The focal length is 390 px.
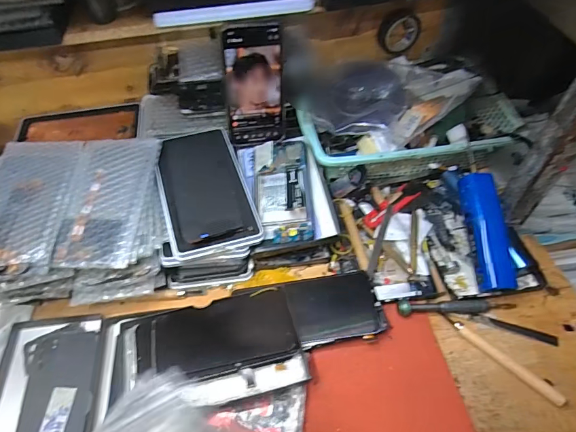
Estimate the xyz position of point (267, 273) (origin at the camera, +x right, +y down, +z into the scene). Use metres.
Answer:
(-0.026, 0.070, 0.475)

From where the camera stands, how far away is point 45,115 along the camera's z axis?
556 mm

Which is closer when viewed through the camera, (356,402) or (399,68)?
(356,402)

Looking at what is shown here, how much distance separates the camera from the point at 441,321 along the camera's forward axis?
0.439m

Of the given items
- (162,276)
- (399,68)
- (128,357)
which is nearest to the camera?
(128,357)

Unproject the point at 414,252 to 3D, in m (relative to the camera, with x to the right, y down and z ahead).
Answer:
(0.146, 0.042, 0.470)

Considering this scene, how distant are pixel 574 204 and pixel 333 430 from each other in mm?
562

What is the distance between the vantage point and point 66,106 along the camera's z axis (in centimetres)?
55.5

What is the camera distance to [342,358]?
408mm

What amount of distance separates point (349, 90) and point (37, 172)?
0.405 m

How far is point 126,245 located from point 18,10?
0.898 ft

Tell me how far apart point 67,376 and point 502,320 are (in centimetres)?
47.0

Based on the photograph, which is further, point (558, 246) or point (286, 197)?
point (558, 246)

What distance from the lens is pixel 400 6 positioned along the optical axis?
1.745 ft

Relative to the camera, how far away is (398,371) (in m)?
0.403

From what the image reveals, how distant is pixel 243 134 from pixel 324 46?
168 millimetres

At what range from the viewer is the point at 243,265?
1.514 ft

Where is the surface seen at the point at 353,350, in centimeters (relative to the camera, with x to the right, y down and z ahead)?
(6.7, 14.0, 41.3)

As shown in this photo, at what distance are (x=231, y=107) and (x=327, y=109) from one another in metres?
0.133

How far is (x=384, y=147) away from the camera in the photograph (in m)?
0.515

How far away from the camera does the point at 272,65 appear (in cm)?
47.2

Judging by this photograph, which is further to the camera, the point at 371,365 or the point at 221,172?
the point at 221,172

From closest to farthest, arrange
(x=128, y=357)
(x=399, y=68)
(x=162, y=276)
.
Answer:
(x=128, y=357) < (x=162, y=276) < (x=399, y=68)
